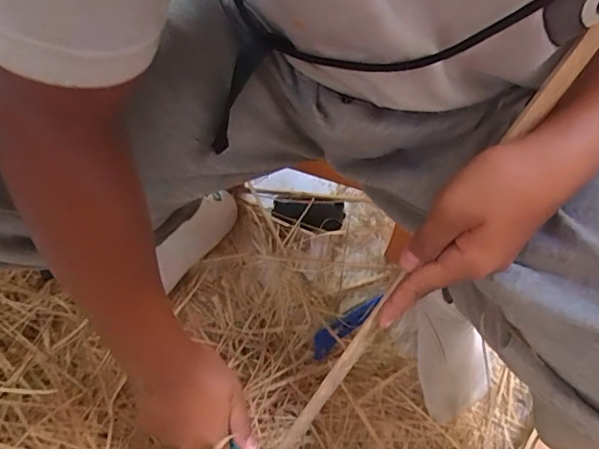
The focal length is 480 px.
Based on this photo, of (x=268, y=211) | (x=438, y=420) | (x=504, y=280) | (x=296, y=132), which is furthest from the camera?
(x=268, y=211)

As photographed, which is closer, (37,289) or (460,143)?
(460,143)

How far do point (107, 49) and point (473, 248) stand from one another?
0.241 meters

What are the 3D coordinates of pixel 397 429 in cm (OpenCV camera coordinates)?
(13.5, 28.3, 65.6)

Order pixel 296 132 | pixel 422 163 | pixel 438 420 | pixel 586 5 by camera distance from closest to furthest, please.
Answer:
1. pixel 586 5
2. pixel 422 163
3. pixel 296 132
4. pixel 438 420

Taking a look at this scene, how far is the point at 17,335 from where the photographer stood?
25.42 inches

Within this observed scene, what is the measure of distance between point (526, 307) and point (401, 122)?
0.167 m

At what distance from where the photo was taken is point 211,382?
1.399ft

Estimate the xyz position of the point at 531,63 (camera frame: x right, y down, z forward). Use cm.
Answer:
(14.5, -10.1, 29.8)

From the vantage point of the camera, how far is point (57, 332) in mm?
659

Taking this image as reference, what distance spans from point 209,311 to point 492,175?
505 mm

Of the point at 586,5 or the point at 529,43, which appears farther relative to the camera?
the point at 529,43

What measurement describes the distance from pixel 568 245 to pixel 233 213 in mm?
485

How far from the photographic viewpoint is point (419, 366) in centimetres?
67.4

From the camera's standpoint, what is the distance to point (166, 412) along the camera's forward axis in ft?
1.382

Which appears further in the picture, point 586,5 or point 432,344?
point 432,344

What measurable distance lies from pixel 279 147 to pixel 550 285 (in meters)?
0.252

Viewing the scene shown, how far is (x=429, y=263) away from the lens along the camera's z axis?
338 mm

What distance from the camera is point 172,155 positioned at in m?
0.378

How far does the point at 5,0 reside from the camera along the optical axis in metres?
0.199

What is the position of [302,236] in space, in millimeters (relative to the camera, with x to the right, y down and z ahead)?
(4, 17, 707)

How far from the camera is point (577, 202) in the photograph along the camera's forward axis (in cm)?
32.1

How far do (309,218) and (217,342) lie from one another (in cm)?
22.1
